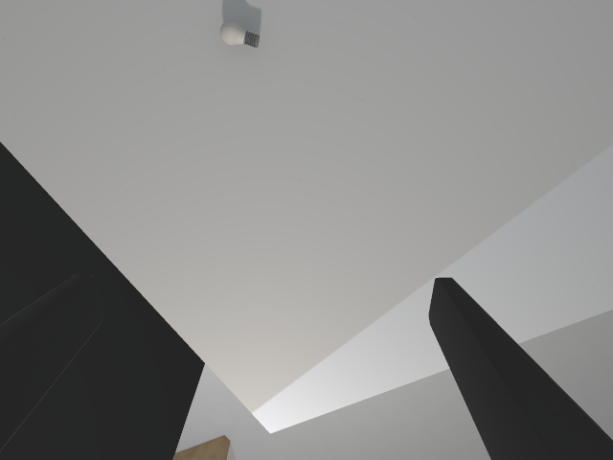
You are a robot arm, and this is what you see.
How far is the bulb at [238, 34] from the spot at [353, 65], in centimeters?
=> 11.3 centimeters
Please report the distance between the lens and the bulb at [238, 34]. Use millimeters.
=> 322 millimeters
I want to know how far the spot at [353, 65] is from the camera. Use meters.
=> 0.349 meters
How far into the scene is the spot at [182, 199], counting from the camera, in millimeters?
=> 412 millimeters
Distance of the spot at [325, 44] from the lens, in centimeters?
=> 34.1 centimeters
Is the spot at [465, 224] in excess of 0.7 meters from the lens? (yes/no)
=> no
